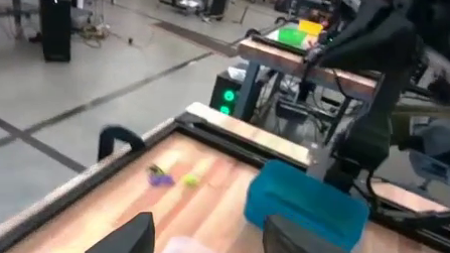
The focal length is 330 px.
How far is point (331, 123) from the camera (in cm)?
247.8
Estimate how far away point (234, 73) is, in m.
2.236
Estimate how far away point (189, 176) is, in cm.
63.5
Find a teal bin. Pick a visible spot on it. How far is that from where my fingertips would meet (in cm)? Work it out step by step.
Where the fingertips would meet: at (212, 230), depth ≈ 11.0 cm
Teal bin: at (307, 203), depth ≈ 59.1 cm
Ahead = object depth - fingertip depth = 59.1 - 11.0 = 48.1 cm
Right of the fingertips ≈ 21.7 cm
Down from the fingertips ≈ 3.5 cm
Distance = sqrt(ahead^2 + right^2 + down^2) = sqrt(48.1^2 + 21.7^2 + 3.5^2) = 52.9 cm
